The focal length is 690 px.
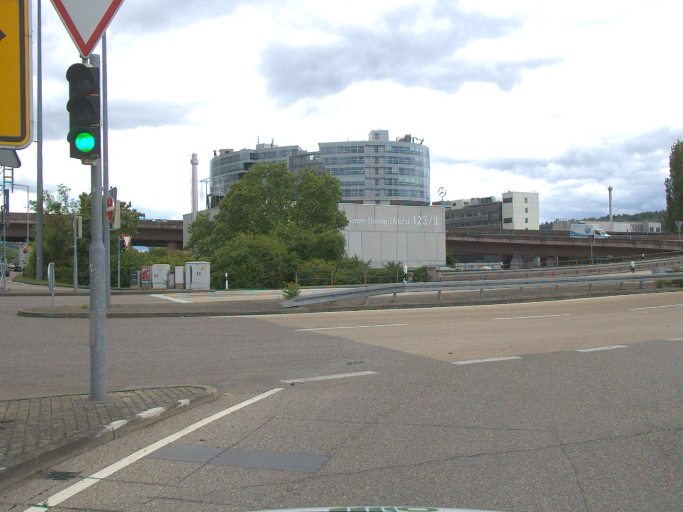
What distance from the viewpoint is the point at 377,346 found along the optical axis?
12795mm

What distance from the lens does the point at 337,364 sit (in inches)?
421

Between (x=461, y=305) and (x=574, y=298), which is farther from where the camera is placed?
(x=574, y=298)

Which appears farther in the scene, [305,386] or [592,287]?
[592,287]

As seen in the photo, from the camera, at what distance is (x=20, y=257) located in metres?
70.1

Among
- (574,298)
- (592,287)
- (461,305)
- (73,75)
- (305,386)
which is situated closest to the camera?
(73,75)

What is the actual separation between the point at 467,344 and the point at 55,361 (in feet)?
23.9

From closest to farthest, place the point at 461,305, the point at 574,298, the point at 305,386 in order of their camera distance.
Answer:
the point at 305,386 < the point at 461,305 < the point at 574,298

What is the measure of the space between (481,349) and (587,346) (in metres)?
2.24

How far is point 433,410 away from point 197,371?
4.09m

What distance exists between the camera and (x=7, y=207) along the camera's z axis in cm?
3243

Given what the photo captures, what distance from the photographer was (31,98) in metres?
6.45

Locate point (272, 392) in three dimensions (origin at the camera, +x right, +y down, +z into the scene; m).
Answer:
(-0.84, 1.58, 8.40)

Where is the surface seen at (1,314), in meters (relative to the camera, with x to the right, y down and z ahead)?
(-10.08, 1.64, 20.50)

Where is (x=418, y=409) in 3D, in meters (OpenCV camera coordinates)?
(0.82, 1.57, 7.37)

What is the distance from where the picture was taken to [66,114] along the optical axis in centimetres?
652

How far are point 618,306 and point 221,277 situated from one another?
1175 inches

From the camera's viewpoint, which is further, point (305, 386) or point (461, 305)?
point (461, 305)

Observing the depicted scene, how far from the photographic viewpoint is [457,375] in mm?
9633

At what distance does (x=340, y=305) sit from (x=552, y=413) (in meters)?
15.2

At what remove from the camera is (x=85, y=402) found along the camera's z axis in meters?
7.33

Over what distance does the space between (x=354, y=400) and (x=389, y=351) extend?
13.6ft

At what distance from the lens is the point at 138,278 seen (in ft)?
157
